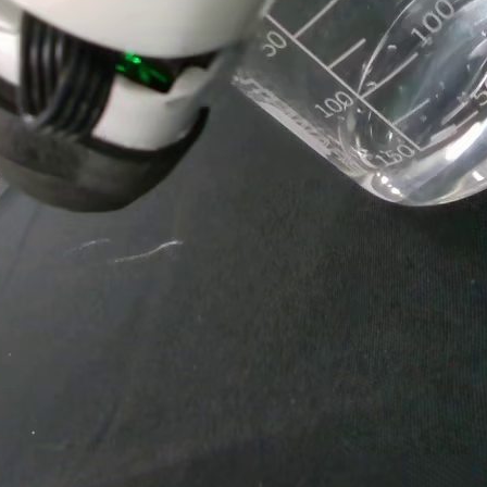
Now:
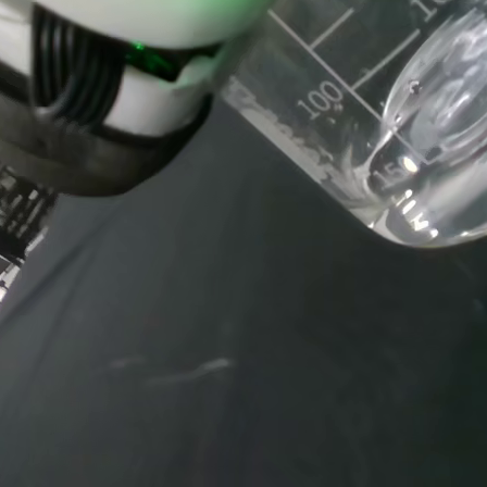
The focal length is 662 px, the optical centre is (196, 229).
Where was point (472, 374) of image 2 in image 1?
[370, 248]
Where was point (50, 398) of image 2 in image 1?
[30, 276]
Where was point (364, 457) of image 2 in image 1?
[276, 322]
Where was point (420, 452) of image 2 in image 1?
[320, 317]
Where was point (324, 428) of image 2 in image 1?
[248, 298]
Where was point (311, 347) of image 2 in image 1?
[247, 226]
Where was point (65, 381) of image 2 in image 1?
[44, 260]
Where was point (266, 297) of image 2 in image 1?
[217, 180]
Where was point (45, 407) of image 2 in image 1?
[26, 284]
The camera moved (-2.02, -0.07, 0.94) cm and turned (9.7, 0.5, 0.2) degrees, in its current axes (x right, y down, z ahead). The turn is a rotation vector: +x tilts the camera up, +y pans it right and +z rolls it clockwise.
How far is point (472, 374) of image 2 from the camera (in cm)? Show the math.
Match in image 1: (370, 248)
Lens distortion: small
Corrected for the turn = (370, 248) rotated by (-9.7, -0.5, -0.2) degrees = (367, 361)
Disparity in x = 367 − 472 = -105 px
Pixels from centre = 367 − 196 = 171 px
Depth = (focal length × move right − pixels from centre × move ahead) ÷ disparity = (662 × (-2.02) − 171 × 0.94) ÷ (-105) = (-1337.24 − 160.74) ÷ (-105) = -1497.98 ÷ (-105) = 14.3 cm
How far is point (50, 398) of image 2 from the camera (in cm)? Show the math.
Match in image 1: (30, 276)
Lens distortion: small
Corrected for the turn = (30, 276) rotated by (-9.7, -0.5, -0.2) degrees = (20, 392)
Disparity in x = 20 − 50 = -30 px
Pixels from centre = 20 − 196 = -176 px
Depth = (focal length × move right − pixels from centre × move ahead) ÷ disparity = (662 × (-2.02) − (-176) × 0.94) ÷ (-30) = (-1337.24 − (-165.44)) ÷ (-30) = -1171.8 ÷ (-30) = 39.1 cm
